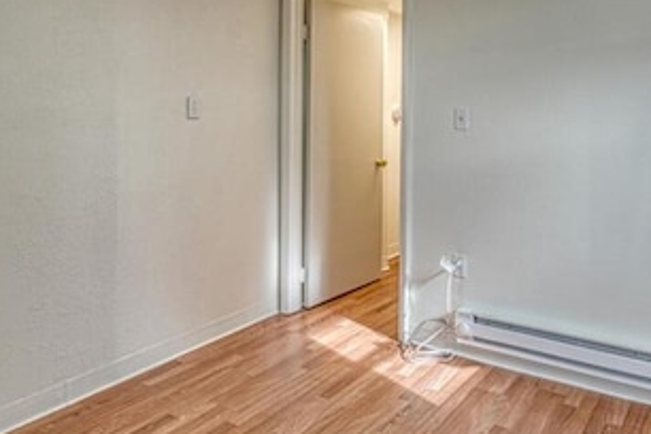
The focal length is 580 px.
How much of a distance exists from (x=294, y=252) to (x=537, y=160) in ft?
5.66

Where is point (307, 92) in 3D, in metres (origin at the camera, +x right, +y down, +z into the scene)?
(-0.10, -0.82, 3.73)

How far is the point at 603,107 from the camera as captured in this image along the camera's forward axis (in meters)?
2.57

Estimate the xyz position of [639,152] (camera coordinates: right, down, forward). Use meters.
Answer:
(1.46, -0.30, 2.51)

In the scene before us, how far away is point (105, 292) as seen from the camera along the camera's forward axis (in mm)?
2931

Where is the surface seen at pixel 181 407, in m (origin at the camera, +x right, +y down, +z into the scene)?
(-0.60, 0.81, 2.83)

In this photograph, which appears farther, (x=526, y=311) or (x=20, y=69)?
(x=526, y=311)

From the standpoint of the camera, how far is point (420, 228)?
3262 millimetres

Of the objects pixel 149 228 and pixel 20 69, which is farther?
pixel 149 228

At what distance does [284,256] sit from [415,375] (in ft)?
3.99

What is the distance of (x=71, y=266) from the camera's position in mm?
2781

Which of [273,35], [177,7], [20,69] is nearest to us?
[20,69]

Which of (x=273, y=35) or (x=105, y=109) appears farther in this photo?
(x=273, y=35)

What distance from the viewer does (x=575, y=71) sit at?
8.59 ft

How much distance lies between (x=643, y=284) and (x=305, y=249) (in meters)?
2.10

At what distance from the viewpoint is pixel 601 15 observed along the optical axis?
8.22 feet

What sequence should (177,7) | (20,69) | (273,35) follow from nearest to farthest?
(20,69) → (177,7) → (273,35)

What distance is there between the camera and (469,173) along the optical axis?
3.04m

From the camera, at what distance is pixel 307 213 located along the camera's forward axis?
3901mm

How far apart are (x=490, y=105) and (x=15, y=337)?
7.72ft

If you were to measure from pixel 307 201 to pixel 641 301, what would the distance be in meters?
2.09

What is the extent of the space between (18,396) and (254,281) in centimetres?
135

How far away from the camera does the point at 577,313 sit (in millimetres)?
2811
